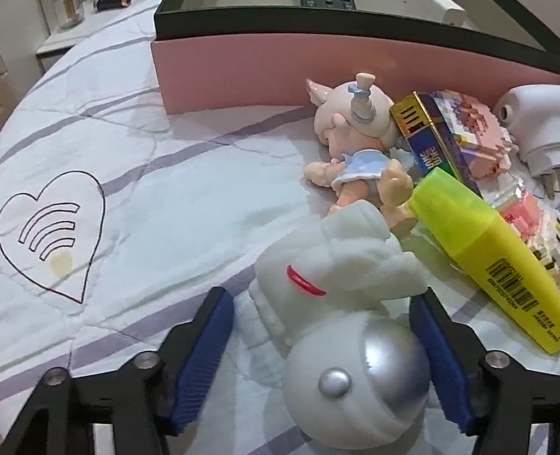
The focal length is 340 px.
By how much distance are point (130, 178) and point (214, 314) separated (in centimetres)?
8.2

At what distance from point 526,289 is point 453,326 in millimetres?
49

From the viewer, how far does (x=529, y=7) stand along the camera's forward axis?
87.8 centimetres

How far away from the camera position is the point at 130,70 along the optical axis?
0.19 metres

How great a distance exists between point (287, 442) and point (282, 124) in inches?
5.67

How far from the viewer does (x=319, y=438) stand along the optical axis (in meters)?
0.08

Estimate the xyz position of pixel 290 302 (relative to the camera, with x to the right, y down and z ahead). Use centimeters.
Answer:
(0.3, 2.3, 10.4)

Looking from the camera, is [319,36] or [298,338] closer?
[298,338]

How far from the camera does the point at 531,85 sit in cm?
14.4

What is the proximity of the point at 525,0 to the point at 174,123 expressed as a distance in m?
1.52

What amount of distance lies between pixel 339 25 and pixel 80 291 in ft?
0.53

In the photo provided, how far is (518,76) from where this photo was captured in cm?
15.3

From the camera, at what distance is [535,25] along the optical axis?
182 mm

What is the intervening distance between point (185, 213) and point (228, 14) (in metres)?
0.09

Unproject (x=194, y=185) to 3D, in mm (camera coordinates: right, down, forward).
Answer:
(-38, -18, 146)

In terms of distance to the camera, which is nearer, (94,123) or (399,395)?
(399,395)

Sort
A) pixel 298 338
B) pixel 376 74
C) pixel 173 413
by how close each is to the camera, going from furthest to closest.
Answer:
pixel 376 74 > pixel 298 338 > pixel 173 413

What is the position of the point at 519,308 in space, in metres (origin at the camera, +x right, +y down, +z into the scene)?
(0.097, 0.036, 0.111)

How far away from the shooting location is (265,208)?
14.2 cm

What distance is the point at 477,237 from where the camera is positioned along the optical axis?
10.8 centimetres

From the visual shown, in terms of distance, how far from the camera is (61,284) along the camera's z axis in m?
0.12

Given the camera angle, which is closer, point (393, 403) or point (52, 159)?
point (393, 403)

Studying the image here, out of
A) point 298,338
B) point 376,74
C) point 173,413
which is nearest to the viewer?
point 173,413
